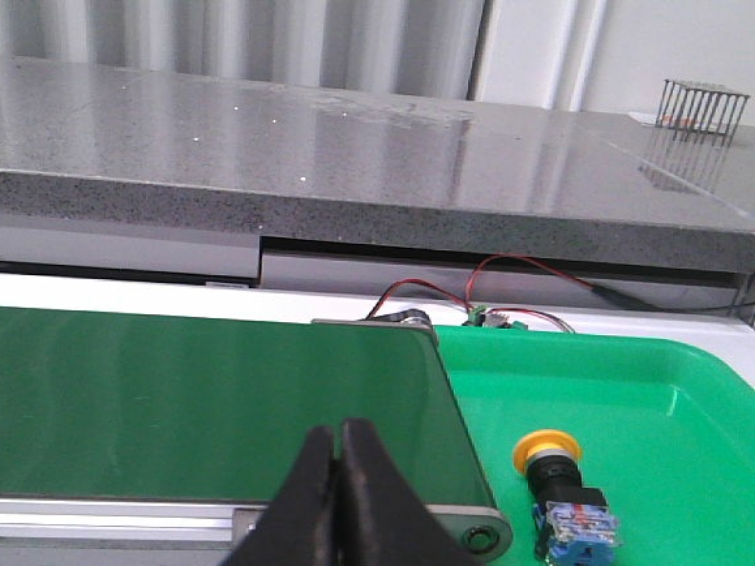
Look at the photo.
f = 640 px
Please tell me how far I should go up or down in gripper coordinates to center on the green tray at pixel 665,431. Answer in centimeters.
Down 16.7 cm.
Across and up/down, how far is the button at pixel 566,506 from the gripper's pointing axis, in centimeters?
Right 11.3 cm, down 14.2 cm.
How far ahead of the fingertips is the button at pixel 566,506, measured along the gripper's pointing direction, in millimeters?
172 mm.
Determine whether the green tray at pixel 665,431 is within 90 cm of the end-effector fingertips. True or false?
True.
